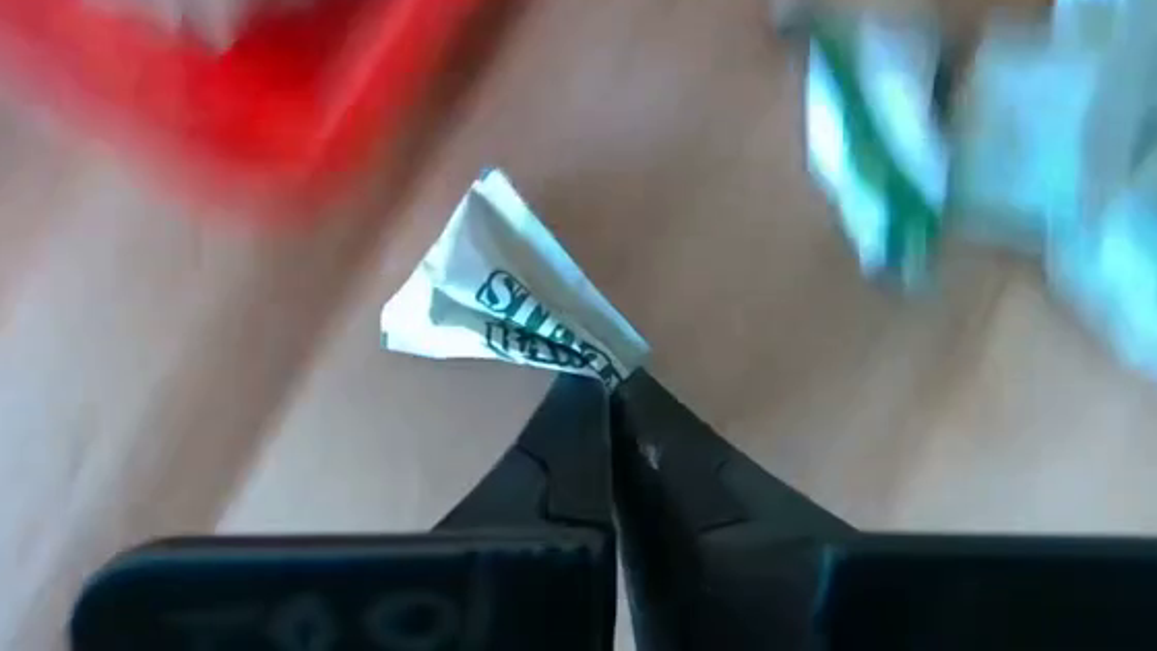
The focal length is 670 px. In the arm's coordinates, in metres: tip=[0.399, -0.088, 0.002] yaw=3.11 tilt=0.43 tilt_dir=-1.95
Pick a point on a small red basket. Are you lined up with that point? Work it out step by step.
Small red basket: pixel (259, 120)
Going straight down, the gripper lands at: (612, 402)
Error right in the image ≈ -0.054 m
Error up in the image ≈ 0.044 m
Image right, in the arm's axes = (cos(yaw), sin(yaw)) = (cos(3.11), sin(3.11)) = (-1.000, 0.032)
Image up, in the arm's axes = (-sin(yaw), cos(yaw)) = (-0.032, -1.000)
Move = error right × image right + error up × image up = -0.054 × (-1.000, 0.032) + 0.044 × (-0.032, -1.000) = (0.053, -0.046) m
Goal = tip + move = (0.399, -0.088) + (0.053, -0.046) = (0.452, -0.134) m
Distance to move = √(0.053² + (-0.046)²) = 0.070 m
Lined up (within 0.02 m)? 0.070 ≥ 0.02, so no
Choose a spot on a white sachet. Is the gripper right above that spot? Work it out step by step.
White sachet: pixel (496, 300)
Going straight down, the gripper lands at: (612, 402)
Error right in the image ≈ -0.019 m
Error up in the image ≈ 0.016 m
Image right, in the arm's axes = (cos(yaw), sin(yaw)) = (cos(3.11), sin(3.11)) = (-1.000, 0.032)
Image up, in the arm's axes = (-sin(yaw), cos(yaw)) = (-0.032, -1.000)
Move = error right × image right + error up × image up = -0.019 × (-1.000, 0.032) + 0.016 × (-0.032, -1.000) = (0.018, -0.017) m
Goal = tip + move = (0.399, -0.088) + (0.018, -0.017) = (0.417, -0.105) m
Distance to move = √(0.018² + (-0.017)²) = 0.025 m
Lined up (within 0.02 m)? 0.025 ≥ 0.02, so no
